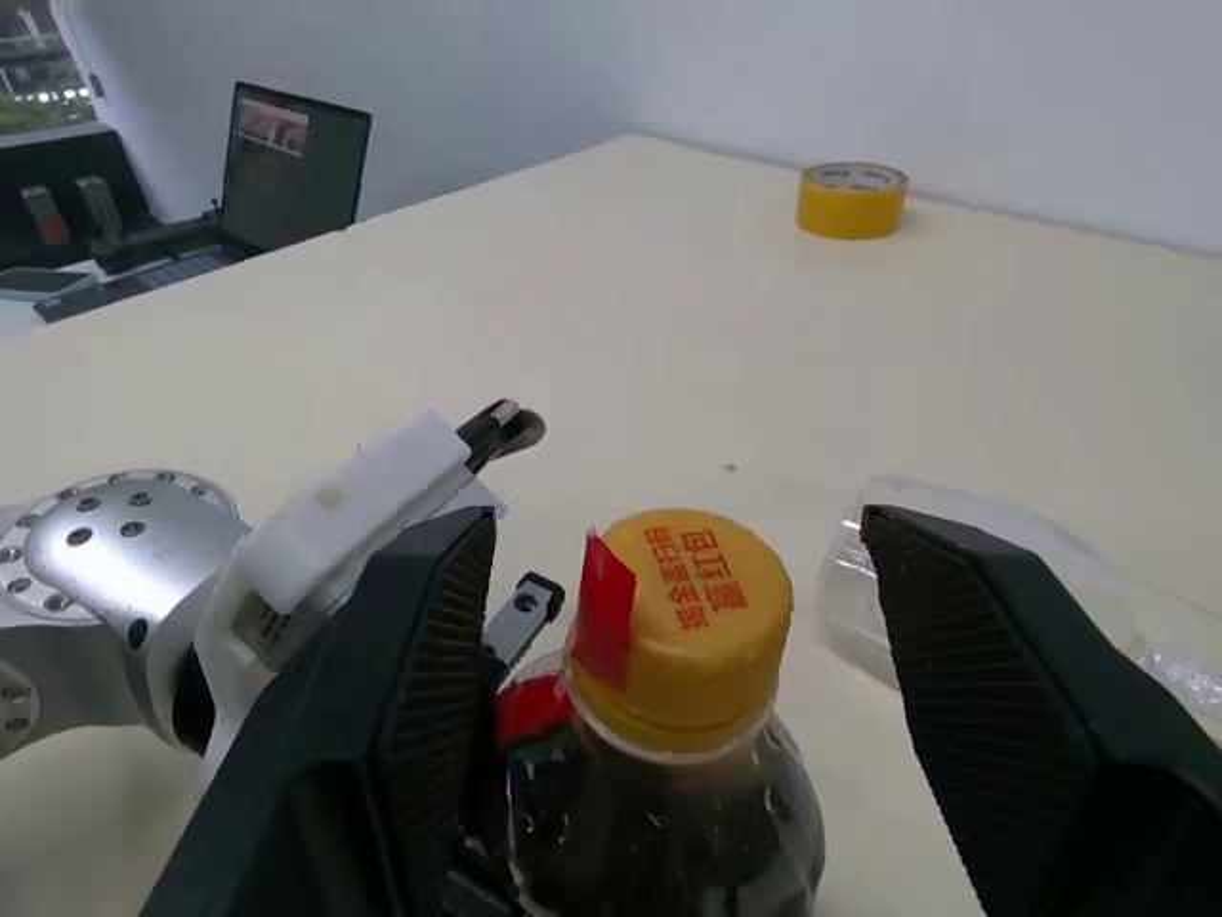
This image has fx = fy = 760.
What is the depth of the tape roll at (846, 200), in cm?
60.8
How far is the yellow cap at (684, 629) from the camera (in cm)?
9.3
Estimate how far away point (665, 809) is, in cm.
9.7
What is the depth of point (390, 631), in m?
0.068
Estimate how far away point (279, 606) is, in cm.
12.2
